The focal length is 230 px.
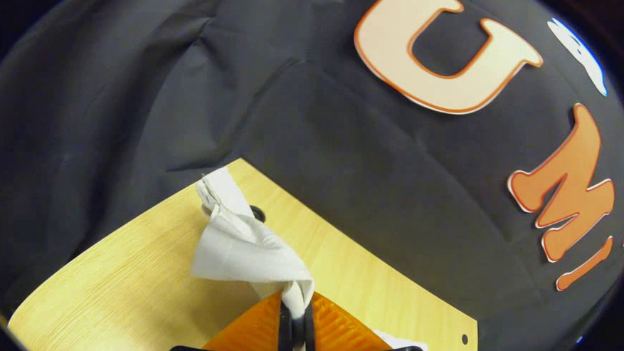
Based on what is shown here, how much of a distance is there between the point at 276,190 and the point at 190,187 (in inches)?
9.23

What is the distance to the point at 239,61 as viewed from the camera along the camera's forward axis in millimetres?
417

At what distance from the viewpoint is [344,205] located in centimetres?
56.8

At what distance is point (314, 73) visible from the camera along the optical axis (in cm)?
44.0

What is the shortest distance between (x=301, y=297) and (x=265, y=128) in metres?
0.481

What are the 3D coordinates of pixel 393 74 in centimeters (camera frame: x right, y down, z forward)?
(15.9, -22.5, 38.2)

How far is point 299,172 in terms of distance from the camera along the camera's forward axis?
56.7 cm

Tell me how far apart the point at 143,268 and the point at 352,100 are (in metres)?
0.519

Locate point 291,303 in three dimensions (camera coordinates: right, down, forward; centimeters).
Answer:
(-1.1, 8.0, 10.7)

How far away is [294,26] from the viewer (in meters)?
0.384

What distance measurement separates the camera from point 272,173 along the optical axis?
1.952 ft

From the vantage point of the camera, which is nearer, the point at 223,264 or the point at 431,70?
the point at 223,264

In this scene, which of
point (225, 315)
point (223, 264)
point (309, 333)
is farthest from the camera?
point (225, 315)

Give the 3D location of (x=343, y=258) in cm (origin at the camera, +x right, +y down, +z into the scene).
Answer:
(8.2, 23.6, 53.9)

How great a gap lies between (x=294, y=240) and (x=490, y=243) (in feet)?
1.745

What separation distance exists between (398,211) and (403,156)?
15.9 cm

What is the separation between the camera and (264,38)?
0.389 m

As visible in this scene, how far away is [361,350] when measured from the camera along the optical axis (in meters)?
0.064

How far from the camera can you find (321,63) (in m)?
0.423

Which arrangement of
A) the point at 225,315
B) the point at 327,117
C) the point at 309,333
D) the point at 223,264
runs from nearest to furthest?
the point at 309,333 → the point at 223,264 → the point at 225,315 → the point at 327,117

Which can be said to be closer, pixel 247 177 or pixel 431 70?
pixel 431 70

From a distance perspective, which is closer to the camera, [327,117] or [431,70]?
[431,70]

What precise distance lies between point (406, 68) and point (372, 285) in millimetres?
569
